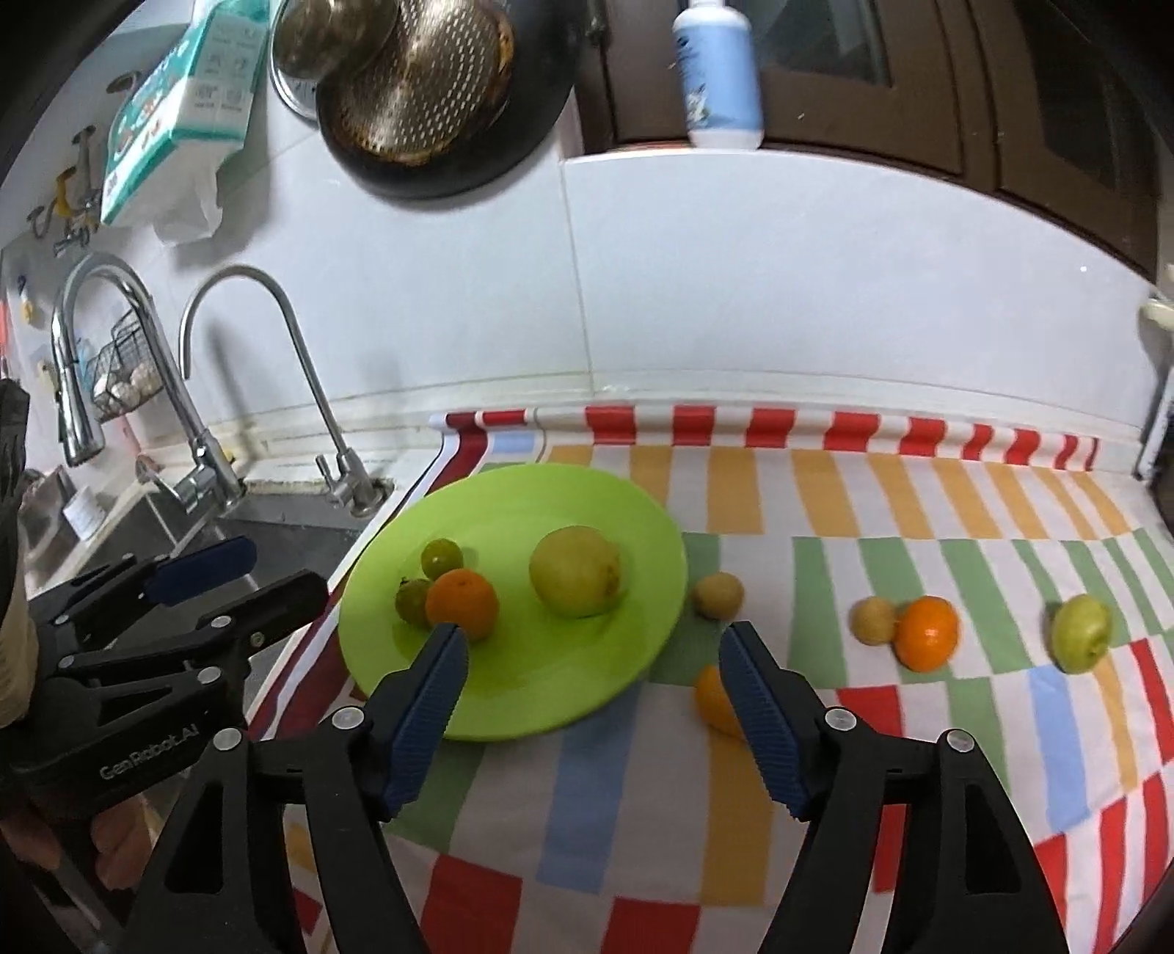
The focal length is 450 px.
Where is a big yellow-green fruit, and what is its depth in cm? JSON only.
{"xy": [575, 571], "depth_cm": 23.1}
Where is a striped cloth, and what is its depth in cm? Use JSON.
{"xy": [834, 853], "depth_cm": 4.3}
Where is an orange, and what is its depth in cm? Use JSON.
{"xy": [710, 696], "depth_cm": 18.7}
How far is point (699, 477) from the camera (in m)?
0.35
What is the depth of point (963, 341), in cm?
28.0
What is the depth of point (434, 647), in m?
0.10
